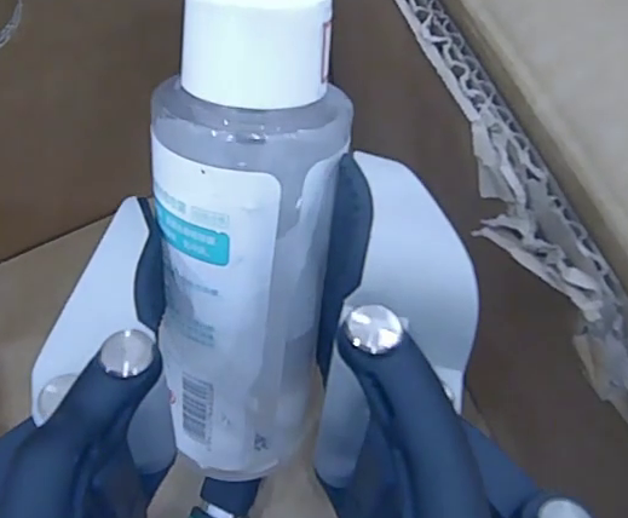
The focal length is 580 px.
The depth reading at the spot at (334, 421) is 98 mm.
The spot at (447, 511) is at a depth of 72 mm.
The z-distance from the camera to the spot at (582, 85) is 106 mm.
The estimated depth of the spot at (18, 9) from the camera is 156 mm.
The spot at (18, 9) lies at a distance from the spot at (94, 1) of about 22 mm.
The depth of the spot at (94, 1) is 163 mm.
